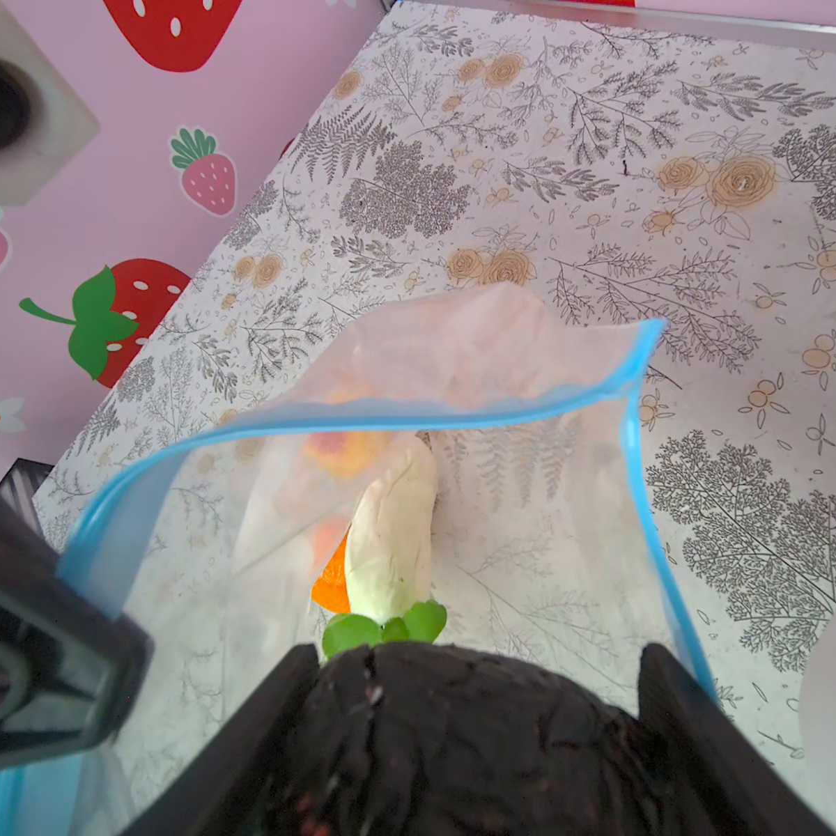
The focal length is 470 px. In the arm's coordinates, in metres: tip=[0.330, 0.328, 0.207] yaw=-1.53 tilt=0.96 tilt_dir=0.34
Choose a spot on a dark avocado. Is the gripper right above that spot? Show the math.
Dark avocado: pixel (470, 739)
Going straight down, the gripper lands at: (474, 673)
Offset right in the picture ~ 0.008 m
Offset up in the picture ~ -0.007 m
Picture right, in the arm's axes = (cos(yaw), sin(yaw)) = (cos(-1.53), sin(-1.53)) = (0.041, -0.999)
Picture up, in the arm's axes = (-sin(yaw), cos(yaw)) = (0.999, 0.041)
Move = offset right * picture right + offset up * picture up = 0.008 * (0.041, -0.999) + (-0.007) * (0.999, 0.041) = (-0.007, -0.008) m
Target = tip + move = (0.330, 0.328) + (-0.007, -0.008) = (0.323, 0.320) m
Distance to move = sqrt((-0.007)**2 + (-0.008)**2) = 0.011 m
Lined up (within 0.02 m)? 0.011 < 0.02, so yes
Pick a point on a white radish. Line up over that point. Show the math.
White radish: pixel (393, 528)
Going straight down, the gripper lands at: (474, 673)
Offset right in the picture ~ -0.101 m
Offset up in the picture ~ 0.058 m
Picture right, in the arm's axes = (cos(yaw), sin(yaw)) = (cos(-1.53), sin(-1.53)) = (0.041, -0.999)
Picture up, in the arm's axes = (-sin(yaw), cos(yaw)) = (0.999, 0.041)
Move = offset right * picture right + offset up * picture up = -0.101 * (0.041, -0.999) + 0.058 * (0.999, 0.041) = (0.054, 0.103) m
Target = tip + move = (0.330, 0.328) + (0.054, 0.103) = (0.384, 0.431) m
Distance to move = sqrt(0.054**2 + 0.103**2) = 0.116 m
Lined up before moving (within 0.02 m)? 0.116 >= 0.02, so no
